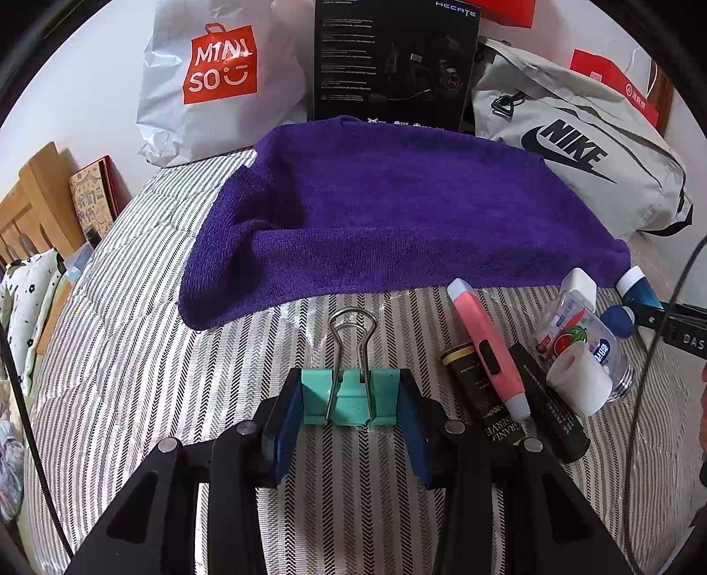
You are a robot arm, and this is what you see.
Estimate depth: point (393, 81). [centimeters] About 25.9 centimeters
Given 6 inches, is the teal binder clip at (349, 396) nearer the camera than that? Yes
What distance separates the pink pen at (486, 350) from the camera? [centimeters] About 11.9 centimeters
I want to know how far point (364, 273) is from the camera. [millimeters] About 147 millimeters
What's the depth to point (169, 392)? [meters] About 0.116 meters
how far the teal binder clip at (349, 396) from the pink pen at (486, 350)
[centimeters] About 6.9 centimeters
